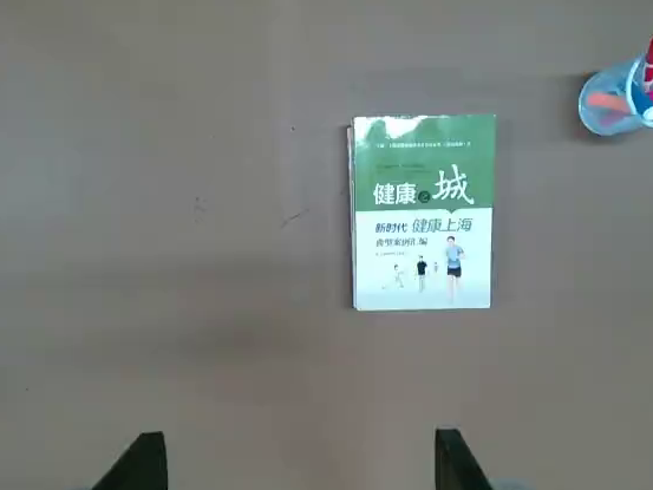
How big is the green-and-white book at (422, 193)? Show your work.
True span ≈ 24.2 cm
Edges: (422, 115), (422, 309)
Apparent span = 309 − 115 = 194 px
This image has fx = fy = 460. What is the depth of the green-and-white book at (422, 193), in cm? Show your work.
Depth = focal length × true span ÷ apparent span = 460 × 24.2 ÷ 194 = 57.4 cm
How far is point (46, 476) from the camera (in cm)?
66.6
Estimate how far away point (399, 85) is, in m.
0.584
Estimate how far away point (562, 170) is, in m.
0.607
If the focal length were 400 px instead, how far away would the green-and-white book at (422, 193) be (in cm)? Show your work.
Depth = focal length × true span ÷ apparent span = 400 × 24.2 ÷ 194 = 49.9 cm
